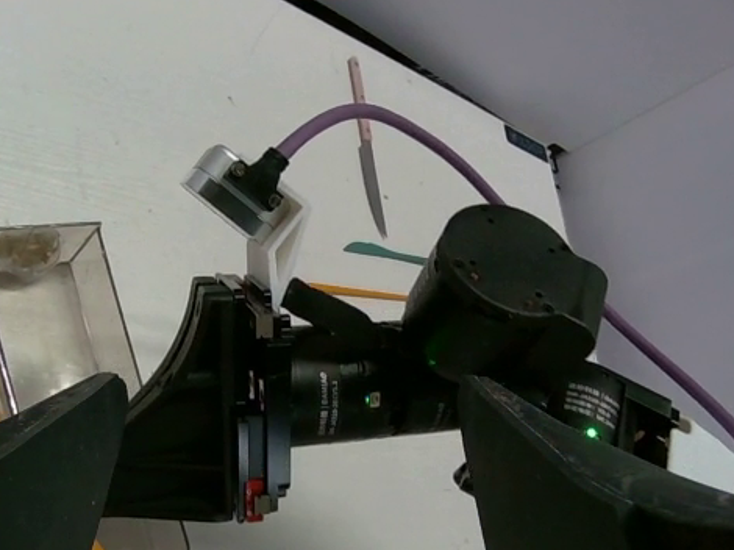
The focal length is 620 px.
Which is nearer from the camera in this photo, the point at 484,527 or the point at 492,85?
the point at 484,527

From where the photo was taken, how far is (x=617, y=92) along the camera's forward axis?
95.8 cm

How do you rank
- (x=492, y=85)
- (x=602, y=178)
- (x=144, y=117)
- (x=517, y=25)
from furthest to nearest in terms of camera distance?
(x=602, y=178), (x=492, y=85), (x=517, y=25), (x=144, y=117)

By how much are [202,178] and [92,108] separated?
312 millimetres

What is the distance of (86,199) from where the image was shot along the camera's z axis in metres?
0.463

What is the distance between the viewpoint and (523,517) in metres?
0.106

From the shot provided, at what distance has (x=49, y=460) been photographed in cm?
10.2

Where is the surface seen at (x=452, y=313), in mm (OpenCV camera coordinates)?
(32, 15, 238)

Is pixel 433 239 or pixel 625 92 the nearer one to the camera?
pixel 433 239

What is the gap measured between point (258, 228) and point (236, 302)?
1.28 inches

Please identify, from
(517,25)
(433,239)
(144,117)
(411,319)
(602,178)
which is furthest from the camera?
(602,178)

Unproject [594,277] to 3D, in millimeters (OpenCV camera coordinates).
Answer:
(88, 1, 246)

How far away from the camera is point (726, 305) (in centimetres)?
86.1

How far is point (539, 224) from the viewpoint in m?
0.257

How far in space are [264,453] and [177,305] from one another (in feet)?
0.862

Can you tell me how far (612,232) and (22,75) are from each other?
0.848 meters

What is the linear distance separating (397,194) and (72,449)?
63.3 cm

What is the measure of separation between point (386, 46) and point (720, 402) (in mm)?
643

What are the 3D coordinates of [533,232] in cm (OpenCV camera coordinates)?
(6.6, -1.7, 25.3)

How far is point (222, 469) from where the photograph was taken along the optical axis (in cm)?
25.4

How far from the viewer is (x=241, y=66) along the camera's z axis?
24.73 inches

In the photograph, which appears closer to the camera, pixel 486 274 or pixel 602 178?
pixel 486 274

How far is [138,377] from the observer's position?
42.6 centimetres
